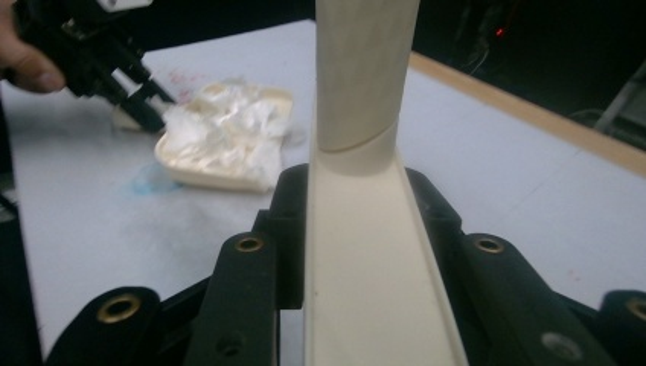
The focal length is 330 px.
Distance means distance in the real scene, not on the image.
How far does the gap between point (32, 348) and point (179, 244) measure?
105 millimetres

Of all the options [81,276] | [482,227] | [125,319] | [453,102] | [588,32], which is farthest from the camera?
[588,32]

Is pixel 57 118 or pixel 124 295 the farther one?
pixel 57 118

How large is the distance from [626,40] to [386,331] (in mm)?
1693

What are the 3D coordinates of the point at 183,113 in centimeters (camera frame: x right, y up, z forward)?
(-12.9, 6.6, 30.8)

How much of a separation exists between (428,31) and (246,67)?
1302mm

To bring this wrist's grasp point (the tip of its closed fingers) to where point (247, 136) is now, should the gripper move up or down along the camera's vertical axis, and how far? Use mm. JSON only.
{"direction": "up", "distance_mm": 52}

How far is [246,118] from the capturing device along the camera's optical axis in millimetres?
319

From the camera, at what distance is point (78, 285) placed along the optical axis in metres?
0.223

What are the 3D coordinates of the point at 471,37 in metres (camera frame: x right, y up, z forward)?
(0.752, 0.735, 1.648)

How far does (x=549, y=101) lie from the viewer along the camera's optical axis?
1.510m

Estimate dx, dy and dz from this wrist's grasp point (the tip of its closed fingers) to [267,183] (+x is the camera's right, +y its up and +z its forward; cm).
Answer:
(-5.6, 0.8, 17.4)

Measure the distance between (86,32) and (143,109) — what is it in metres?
0.073

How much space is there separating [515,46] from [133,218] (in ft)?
6.182

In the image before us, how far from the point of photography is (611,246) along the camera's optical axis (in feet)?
0.880

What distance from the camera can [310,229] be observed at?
0.080 metres

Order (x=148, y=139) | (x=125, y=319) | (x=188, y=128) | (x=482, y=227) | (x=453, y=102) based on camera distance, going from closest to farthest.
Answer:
(x=125, y=319) → (x=482, y=227) → (x=188, y=128) → (x=148, y=139) → (x=453, y=102)

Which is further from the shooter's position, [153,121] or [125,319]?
[153,121]

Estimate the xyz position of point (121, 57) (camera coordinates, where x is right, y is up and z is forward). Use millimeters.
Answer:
(-194, 123, 317)

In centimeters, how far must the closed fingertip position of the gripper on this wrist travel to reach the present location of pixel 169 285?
17.1

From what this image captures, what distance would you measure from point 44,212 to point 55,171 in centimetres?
5.3

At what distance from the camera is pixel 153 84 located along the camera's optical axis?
33.9 centimetres

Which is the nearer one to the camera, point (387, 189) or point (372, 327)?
point (372, 327)

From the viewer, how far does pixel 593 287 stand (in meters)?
0.239

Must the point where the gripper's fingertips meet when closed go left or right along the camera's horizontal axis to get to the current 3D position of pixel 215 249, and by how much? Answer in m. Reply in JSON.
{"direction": "left", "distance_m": 0.089}

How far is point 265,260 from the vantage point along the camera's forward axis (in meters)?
0.067

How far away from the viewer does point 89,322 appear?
5.5 centimetres
